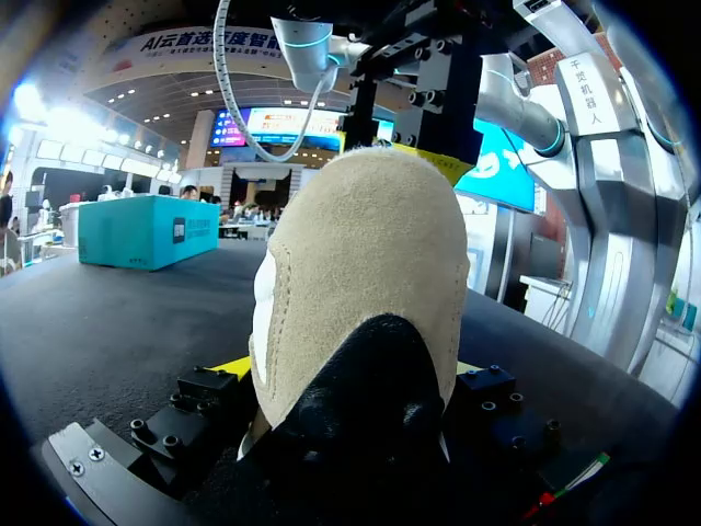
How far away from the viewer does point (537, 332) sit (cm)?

23.2

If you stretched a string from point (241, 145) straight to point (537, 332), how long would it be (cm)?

754.4

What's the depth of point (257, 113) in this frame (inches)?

223.5

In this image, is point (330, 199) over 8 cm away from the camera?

No

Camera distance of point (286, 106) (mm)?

5690

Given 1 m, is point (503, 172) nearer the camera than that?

No

